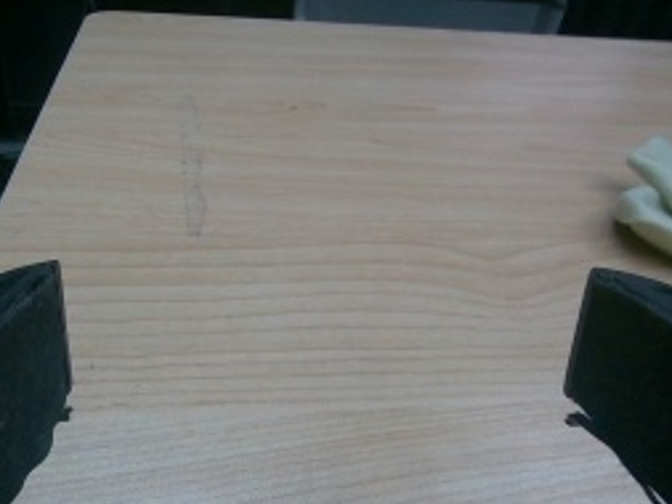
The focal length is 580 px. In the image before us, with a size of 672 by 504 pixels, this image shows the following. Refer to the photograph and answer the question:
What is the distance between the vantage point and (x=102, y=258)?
20.8 centimetres

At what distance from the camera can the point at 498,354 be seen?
19.9 centimetres

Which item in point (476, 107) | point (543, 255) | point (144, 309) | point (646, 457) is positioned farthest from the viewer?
point (476, 107)

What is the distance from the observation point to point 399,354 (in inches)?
7.53

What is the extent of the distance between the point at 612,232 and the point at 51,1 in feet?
4.113

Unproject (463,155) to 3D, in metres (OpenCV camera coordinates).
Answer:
(0.068, -0.053, 0.328)

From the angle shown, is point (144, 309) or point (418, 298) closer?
point (144, 309)

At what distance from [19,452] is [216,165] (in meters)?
0.221

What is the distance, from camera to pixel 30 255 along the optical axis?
20.2 centimetres

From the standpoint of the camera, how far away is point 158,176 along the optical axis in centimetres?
26.4

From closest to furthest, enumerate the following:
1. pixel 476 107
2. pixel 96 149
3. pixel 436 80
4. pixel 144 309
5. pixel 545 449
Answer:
pixel 545 449, pixel 144 309, pixel 96 149, pixel 476 107, pixel 436 80

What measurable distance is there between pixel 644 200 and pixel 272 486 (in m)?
0.218

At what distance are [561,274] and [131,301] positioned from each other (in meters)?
0.169

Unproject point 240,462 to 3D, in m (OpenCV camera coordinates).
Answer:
(-0.025, 0.055, 0.147)

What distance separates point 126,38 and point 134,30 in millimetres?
24

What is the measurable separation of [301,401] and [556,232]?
15.9cm

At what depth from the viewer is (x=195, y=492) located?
13.8 centimetres

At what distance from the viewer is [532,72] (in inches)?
18.97

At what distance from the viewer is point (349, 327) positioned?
198 millimetres

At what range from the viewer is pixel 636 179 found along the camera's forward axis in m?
0.335

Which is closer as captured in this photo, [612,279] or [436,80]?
[612,279]

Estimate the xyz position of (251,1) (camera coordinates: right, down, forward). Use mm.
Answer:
(-213, -620, 1431)

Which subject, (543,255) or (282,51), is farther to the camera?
(282,51)
